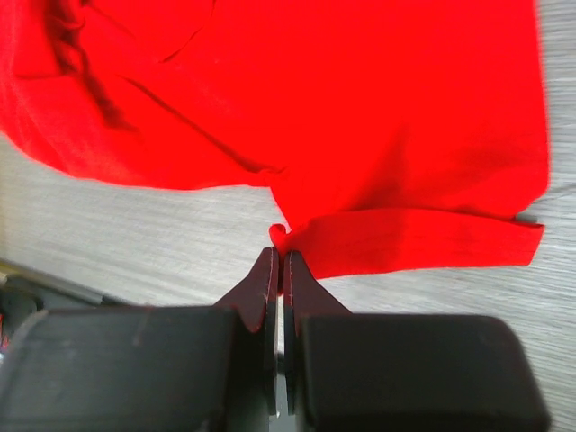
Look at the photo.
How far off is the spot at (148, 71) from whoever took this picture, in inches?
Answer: 10.4 inches or so.
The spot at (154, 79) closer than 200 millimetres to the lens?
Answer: No
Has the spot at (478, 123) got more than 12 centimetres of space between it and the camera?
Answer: Yes
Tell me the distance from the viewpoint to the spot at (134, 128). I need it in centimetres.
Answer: About 27.7 centimetres.
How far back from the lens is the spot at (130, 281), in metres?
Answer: 0.335 metres or so.
